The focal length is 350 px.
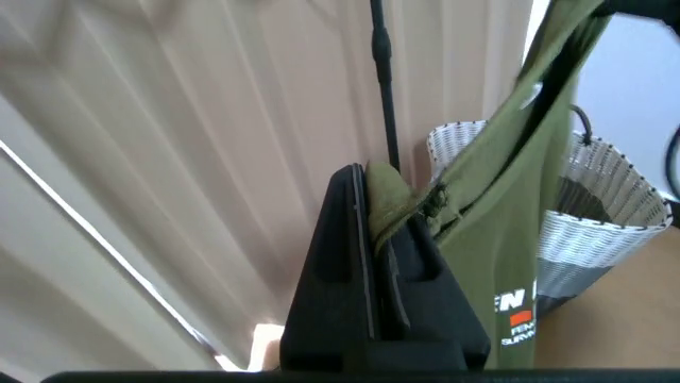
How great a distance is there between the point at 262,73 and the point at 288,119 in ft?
0.442

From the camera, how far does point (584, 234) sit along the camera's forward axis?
682 millimetres

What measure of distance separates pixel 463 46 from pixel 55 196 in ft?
3.337

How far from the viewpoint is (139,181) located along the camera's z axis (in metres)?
0.651

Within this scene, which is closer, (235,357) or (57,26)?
(57,26)

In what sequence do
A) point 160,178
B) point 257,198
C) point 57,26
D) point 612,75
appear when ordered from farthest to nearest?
point 612,75
point 257,198
point 160,178
point 57,26

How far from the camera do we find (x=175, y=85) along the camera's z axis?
2.017 feet

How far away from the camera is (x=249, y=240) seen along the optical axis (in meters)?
0.848

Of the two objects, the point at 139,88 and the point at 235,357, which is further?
the point at 235,357

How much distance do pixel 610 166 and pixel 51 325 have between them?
124.1cm

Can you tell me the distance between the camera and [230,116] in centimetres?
68.5

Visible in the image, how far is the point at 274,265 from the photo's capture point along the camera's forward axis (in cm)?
96.4

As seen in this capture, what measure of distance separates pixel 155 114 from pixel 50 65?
0.148 metres

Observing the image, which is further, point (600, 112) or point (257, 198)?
point (600, 112)

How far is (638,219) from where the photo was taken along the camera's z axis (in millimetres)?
727

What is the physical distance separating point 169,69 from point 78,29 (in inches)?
5.81

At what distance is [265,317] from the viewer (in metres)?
1.023

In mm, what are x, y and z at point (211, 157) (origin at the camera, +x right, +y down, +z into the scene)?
(-253, -67, 712)

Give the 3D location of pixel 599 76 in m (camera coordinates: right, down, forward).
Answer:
(0.865, -0.373, 1.115)

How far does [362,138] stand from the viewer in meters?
0.945

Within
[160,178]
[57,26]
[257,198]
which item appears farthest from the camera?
[257,198]

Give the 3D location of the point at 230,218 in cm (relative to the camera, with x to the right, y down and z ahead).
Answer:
(-23.4, 6.2, 77.1)

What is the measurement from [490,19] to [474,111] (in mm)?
288
